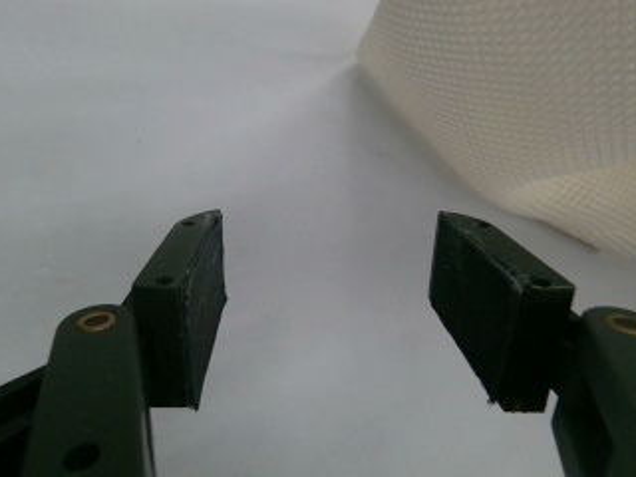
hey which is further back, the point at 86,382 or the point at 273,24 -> The point at 273,24.
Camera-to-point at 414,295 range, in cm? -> 20.5 cm.
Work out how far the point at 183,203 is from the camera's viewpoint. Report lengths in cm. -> 17.8 cm.
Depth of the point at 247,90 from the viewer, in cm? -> 21.8 cm.
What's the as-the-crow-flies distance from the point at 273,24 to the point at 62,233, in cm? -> 16.8 cm.
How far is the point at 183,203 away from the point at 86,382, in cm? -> 12.9 cm.
